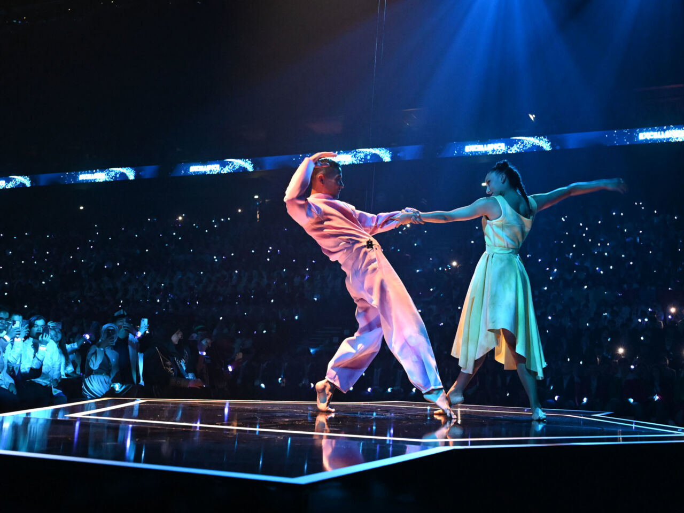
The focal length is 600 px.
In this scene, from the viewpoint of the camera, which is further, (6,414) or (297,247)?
(297,247)

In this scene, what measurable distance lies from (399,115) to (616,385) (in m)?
5.42

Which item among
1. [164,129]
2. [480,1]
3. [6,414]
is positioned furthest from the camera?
[164,129]

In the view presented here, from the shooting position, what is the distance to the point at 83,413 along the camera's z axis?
3275 mm

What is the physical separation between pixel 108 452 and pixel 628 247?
8349 mm

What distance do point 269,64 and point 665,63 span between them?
5552 mm

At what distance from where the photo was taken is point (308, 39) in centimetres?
841

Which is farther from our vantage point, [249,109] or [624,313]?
[249,109]

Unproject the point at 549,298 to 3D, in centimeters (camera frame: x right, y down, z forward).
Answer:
(294, 60, 850)

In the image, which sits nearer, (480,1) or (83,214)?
(480,1)

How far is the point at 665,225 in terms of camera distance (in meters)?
8.62

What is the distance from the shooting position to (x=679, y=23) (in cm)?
750

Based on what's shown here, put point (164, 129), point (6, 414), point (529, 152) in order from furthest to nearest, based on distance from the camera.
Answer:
point (164, 129) → point (529, 152) → point (6, 414)

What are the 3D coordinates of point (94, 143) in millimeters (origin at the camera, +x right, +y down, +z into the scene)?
(-4580, -2090, 11062)

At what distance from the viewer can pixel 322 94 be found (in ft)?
31.6

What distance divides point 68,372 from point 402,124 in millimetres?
6183

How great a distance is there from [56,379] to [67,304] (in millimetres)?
4248

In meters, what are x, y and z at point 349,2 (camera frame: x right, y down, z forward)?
(0.10, -3.30, 7.77)

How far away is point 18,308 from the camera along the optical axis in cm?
1099

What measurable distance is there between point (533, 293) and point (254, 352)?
13.3 ft

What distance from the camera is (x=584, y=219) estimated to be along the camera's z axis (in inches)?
363

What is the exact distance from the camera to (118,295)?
10.7 meters

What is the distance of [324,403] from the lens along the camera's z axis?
3693 mm
